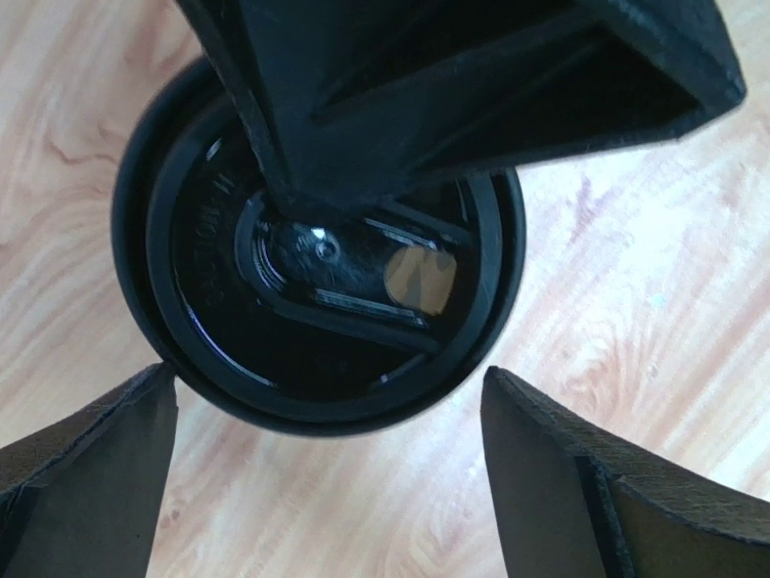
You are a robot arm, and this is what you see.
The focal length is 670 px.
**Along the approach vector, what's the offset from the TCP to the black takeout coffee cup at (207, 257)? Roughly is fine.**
1 cm.

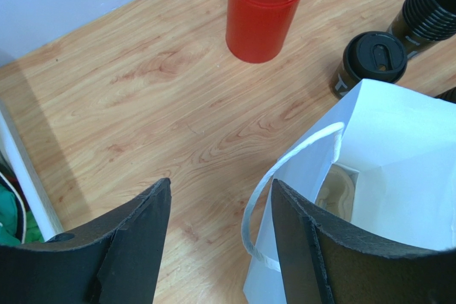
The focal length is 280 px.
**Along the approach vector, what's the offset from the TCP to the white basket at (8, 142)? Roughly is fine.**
15 cm.

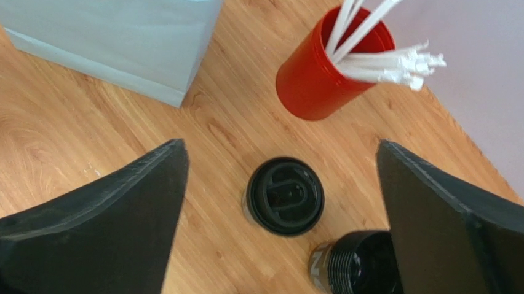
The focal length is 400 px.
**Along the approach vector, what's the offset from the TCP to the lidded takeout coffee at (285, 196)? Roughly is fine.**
11 cm.

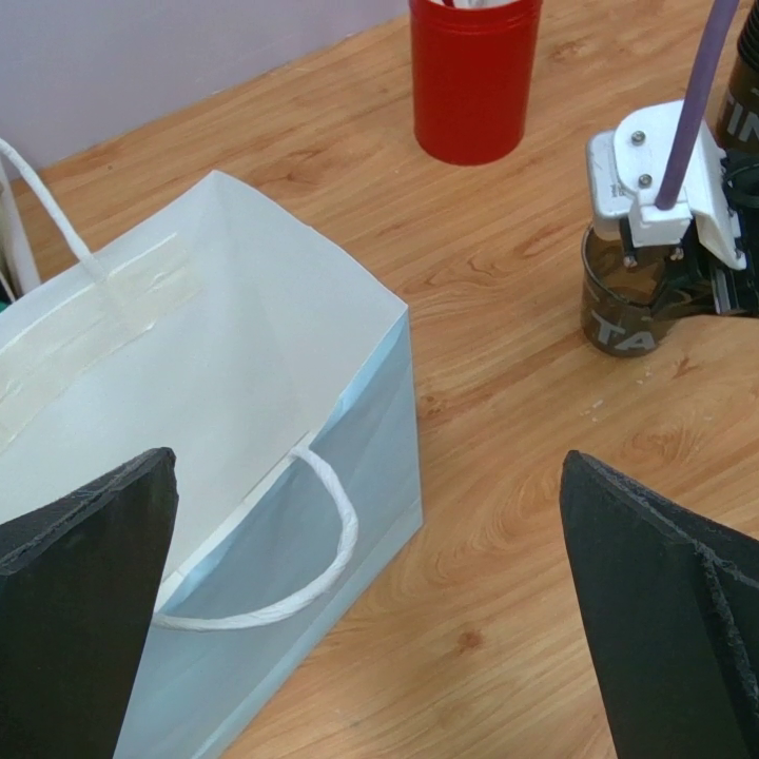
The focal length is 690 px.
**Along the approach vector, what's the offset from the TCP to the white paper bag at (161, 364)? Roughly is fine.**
14 cm.

